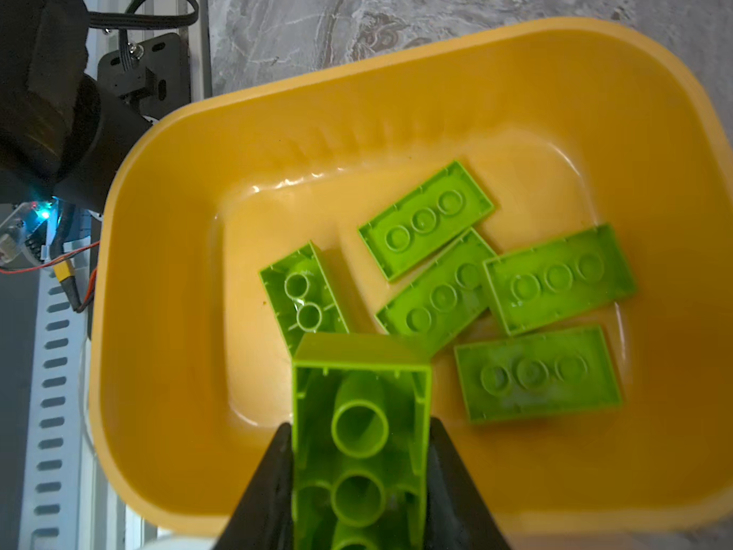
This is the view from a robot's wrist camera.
For the lime green plastic brick at (448, 203), the stationary target, which direction must the yellow tray at (570, 112) be moved horizontally in the image? -> left
Starting from the lime green plastic brick at (448, 203), which way in the image do you go to reach the yellow tray at (570, 112): up or down? -> up
